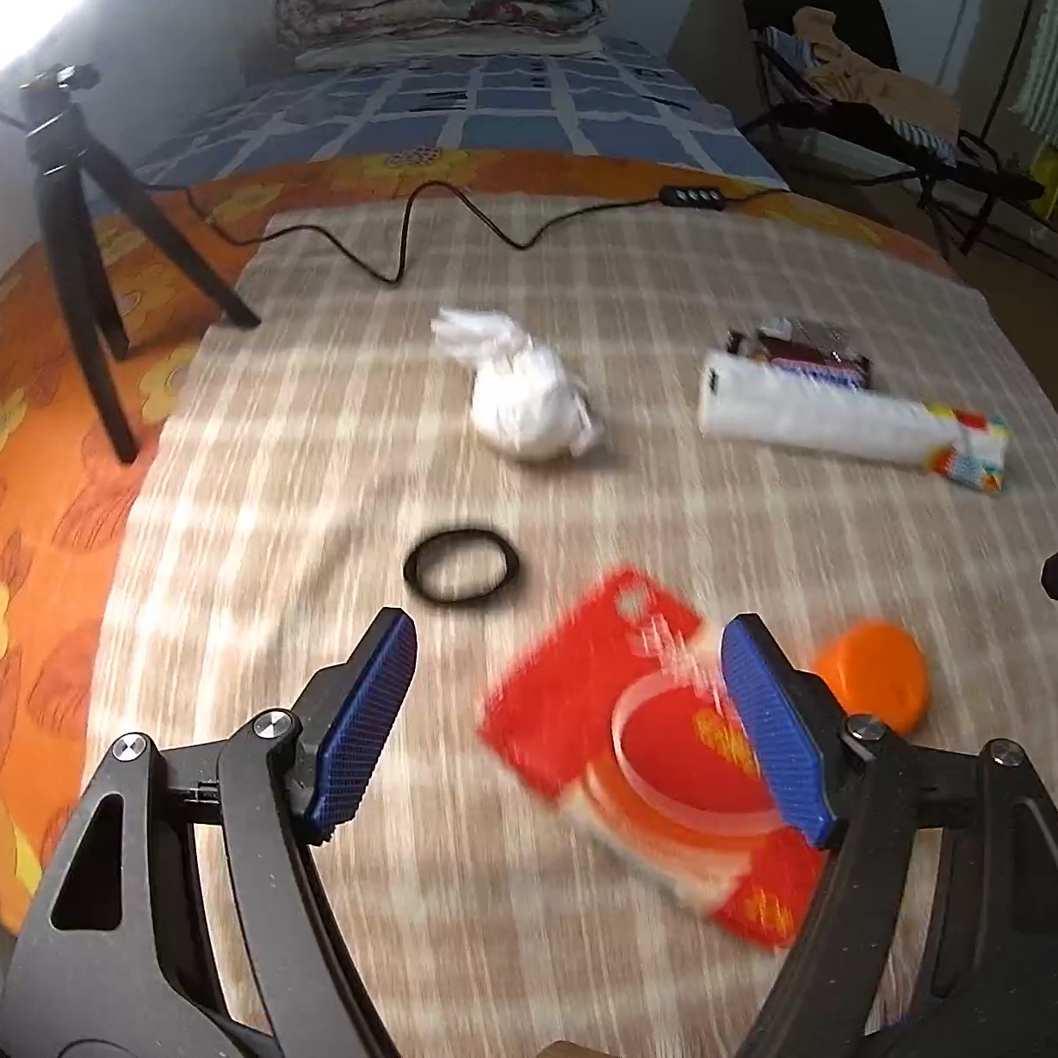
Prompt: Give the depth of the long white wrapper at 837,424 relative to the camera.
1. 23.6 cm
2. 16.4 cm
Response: 1

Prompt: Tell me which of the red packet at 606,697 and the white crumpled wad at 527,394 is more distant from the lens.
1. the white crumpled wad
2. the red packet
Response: 1

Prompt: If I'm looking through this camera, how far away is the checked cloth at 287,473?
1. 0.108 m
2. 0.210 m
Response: 2

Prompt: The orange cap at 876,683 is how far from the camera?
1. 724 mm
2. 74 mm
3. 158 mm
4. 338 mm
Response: 3

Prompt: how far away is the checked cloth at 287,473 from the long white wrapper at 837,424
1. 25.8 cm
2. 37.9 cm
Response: 1

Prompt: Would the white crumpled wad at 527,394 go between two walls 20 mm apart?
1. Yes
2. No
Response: 2

